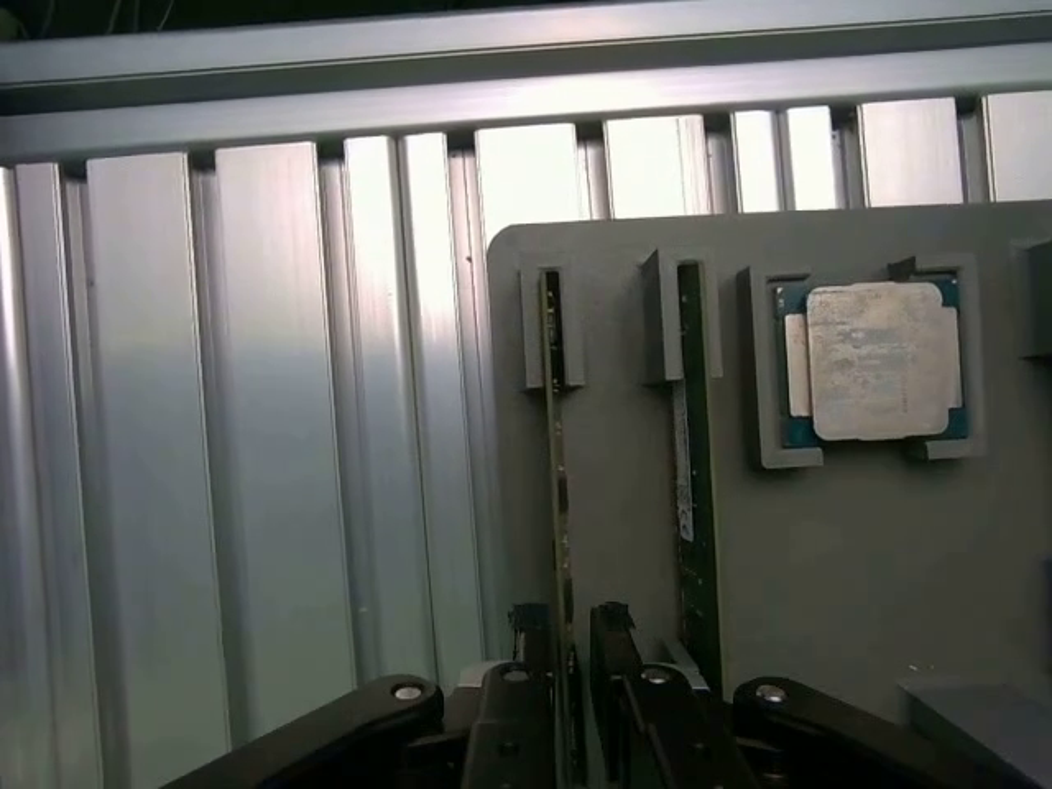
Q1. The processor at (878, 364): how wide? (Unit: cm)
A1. 5.0 centimeters

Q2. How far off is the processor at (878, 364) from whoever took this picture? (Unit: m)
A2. 0.176 meters

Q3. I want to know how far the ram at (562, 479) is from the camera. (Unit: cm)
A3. 18.3 centimeters

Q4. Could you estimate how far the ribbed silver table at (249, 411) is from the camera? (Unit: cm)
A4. 19.5 centimeters

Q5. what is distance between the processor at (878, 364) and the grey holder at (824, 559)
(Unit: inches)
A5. 2.3 inches

